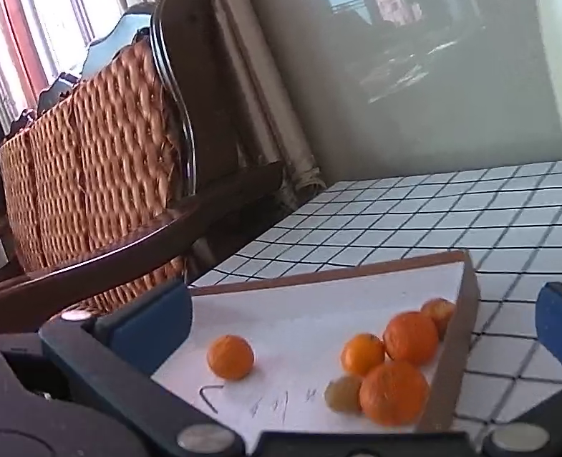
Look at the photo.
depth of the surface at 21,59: 192.2 centimetres.
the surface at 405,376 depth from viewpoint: 30.8 centimetres.
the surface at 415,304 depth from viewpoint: 42.2 centimetres.
